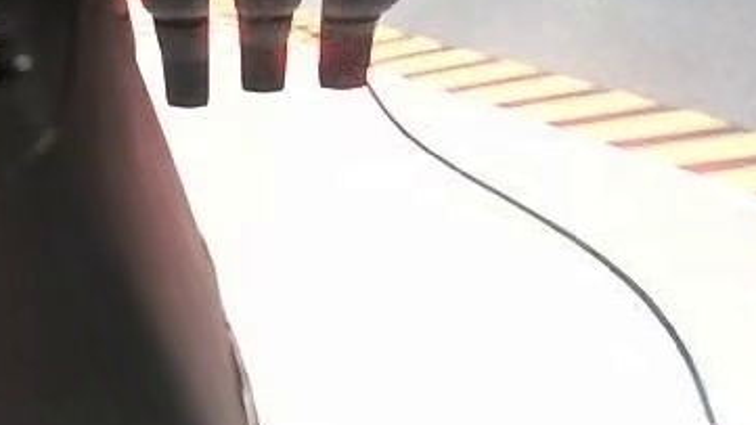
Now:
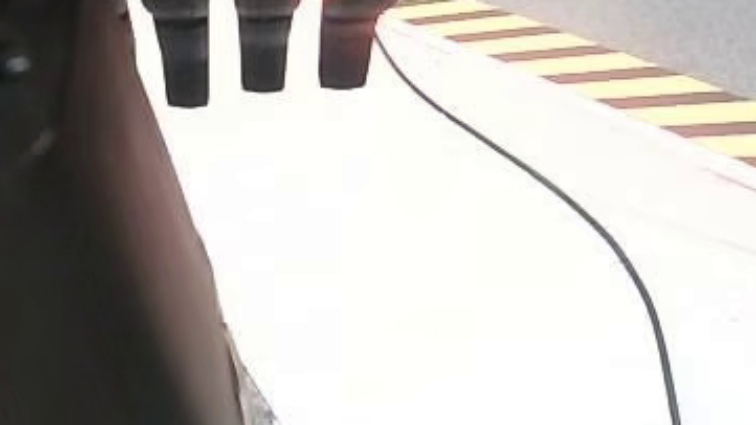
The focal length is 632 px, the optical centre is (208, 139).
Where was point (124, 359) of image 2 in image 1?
on the gripper
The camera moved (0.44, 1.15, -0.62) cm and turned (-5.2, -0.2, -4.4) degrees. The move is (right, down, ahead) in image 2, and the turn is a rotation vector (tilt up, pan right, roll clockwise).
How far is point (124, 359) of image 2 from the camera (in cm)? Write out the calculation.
Same point in image 1: it moves with the camera, so can't triangulate
Depth by eye ~ 7.3 cm
